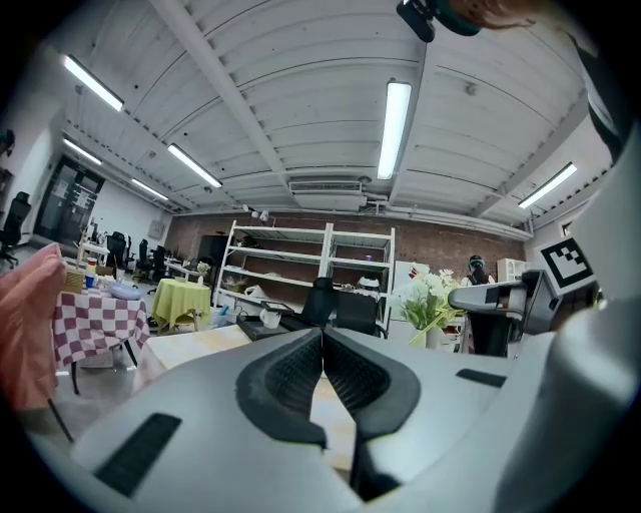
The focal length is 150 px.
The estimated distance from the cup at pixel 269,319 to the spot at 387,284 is 2.02 m.
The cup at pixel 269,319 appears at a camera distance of 0.58 m.
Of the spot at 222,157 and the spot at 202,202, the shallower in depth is the spot at 222,157.
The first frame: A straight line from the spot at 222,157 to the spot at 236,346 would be 3.13 m long.
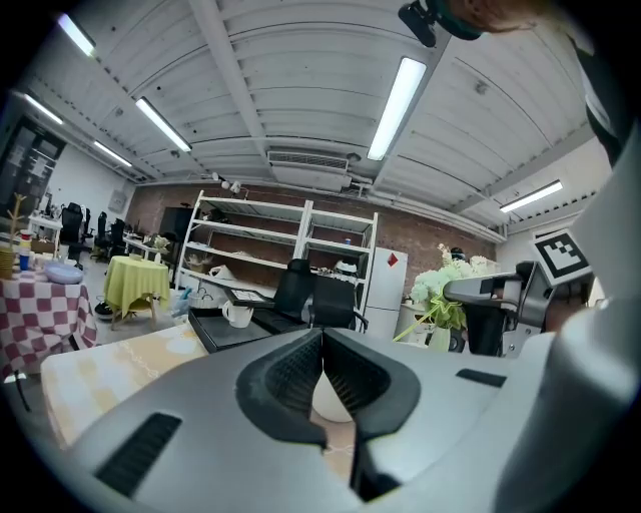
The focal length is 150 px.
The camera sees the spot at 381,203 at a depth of 2.62 m.
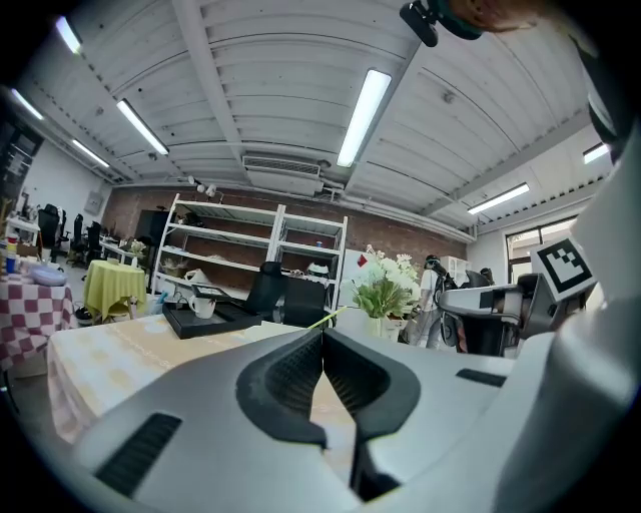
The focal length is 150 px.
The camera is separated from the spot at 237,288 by 2.37 m.
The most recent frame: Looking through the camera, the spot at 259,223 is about 2.65 m away.
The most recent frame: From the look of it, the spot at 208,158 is 2.25 m from the camera.
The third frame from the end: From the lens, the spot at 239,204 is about 3.77 m away.
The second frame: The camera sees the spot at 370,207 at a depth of 2.80 m.
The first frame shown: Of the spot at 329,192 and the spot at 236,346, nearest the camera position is the spot at 236,346.
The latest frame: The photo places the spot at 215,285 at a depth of 2.24 m.
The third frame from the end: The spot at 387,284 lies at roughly 2.18 m from the camera.
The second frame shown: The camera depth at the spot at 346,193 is 2.68 m.
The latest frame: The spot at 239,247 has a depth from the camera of 2.52 m.
